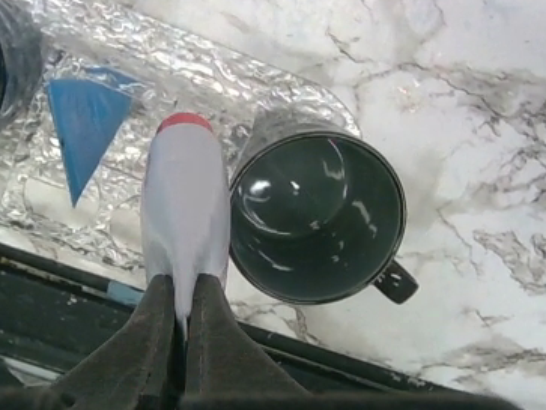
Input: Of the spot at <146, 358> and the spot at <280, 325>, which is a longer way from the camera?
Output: the spot at <280, 325>
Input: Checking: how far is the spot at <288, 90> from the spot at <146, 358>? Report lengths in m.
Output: 0.289 m
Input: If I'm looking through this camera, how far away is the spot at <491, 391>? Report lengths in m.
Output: 0.454 m
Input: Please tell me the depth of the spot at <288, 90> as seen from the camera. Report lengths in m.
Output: 0.363 m
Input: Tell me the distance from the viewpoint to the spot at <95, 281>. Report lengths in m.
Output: 0.388 m
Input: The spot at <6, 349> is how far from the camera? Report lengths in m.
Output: 0.390 m
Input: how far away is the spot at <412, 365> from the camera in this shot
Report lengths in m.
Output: 0.438 m
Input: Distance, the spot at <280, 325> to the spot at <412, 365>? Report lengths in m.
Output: 0.105 m
